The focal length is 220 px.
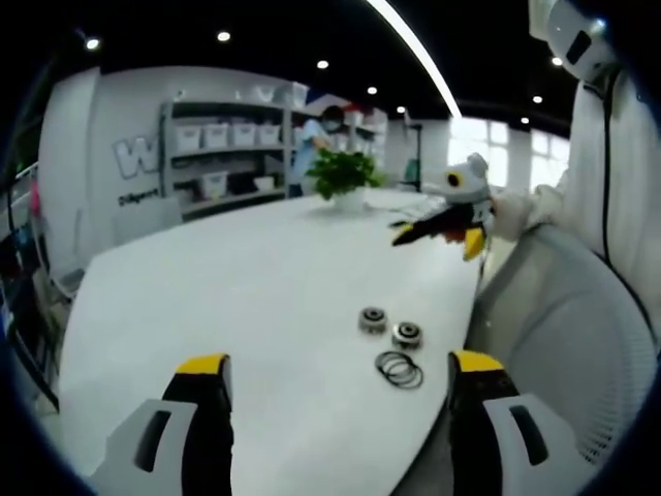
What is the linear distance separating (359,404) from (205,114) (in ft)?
9.351

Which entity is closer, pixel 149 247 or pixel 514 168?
pixel 149 247

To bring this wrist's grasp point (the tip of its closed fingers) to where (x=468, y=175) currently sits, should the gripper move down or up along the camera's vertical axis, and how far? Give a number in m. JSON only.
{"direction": "up", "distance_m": 0.177}

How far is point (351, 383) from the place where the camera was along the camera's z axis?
215mm

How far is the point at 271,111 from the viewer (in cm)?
220.8

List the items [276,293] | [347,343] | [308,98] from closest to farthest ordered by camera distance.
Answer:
[347,343] < [276,293] < [308,98]

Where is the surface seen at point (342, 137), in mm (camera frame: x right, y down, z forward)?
(112, -1986, 3421)

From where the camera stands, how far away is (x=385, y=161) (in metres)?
4.810

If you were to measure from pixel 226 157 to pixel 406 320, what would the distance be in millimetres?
2855

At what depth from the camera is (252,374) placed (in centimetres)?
21.9

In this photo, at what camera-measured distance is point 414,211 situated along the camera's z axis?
1.081 m

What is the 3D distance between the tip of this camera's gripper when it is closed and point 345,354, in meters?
0.158

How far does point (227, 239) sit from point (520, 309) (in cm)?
78.7

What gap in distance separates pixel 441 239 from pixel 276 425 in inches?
27.35

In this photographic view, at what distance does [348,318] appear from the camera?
32.6cm

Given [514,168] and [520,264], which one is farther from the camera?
[514,168]

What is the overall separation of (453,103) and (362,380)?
481.9 cm

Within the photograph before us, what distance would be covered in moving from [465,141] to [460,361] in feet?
17.392

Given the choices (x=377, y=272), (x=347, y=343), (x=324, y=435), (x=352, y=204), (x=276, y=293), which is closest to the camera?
(x=324, y=435)

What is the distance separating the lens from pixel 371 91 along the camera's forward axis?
11.105 ft

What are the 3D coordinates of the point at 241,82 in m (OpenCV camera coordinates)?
(-1.320, -2.387, 2.161)

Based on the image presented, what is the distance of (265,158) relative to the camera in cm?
278.5

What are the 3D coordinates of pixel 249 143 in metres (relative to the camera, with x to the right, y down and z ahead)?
(-0.933, -1.191, 2.034)

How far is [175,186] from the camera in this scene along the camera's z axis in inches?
77.88

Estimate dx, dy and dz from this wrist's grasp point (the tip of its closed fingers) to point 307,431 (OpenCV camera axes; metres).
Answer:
(-0.031, 0.110, 0.042)

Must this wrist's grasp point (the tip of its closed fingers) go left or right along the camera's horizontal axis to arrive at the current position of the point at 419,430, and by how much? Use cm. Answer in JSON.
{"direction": "right", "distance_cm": 7.8}

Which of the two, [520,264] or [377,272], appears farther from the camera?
[377,272]
